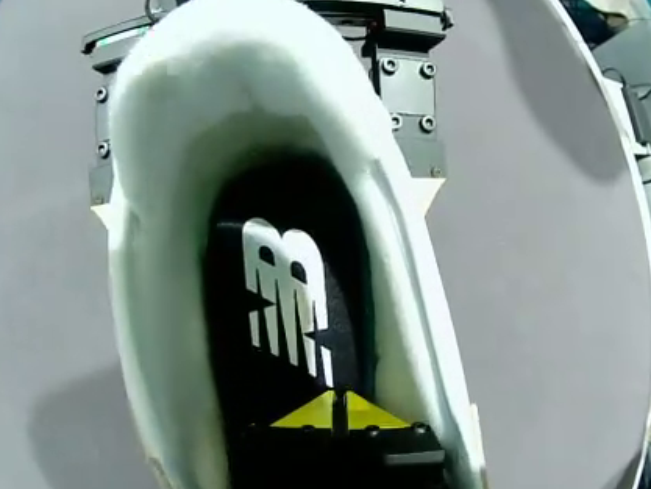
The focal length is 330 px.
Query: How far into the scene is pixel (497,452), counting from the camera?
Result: That's 6 in.
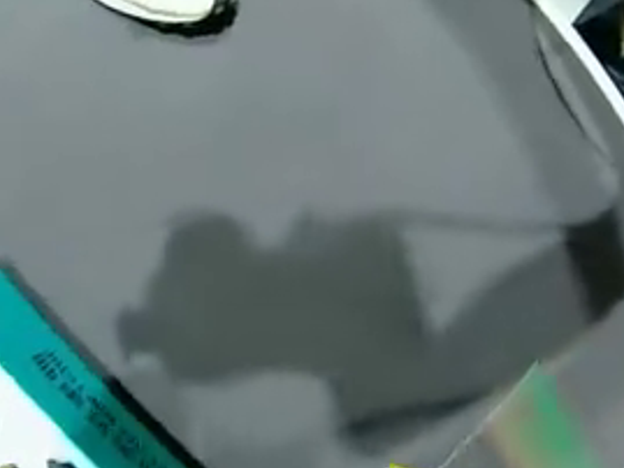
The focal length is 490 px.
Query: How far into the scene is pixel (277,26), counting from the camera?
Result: That's 16 in.
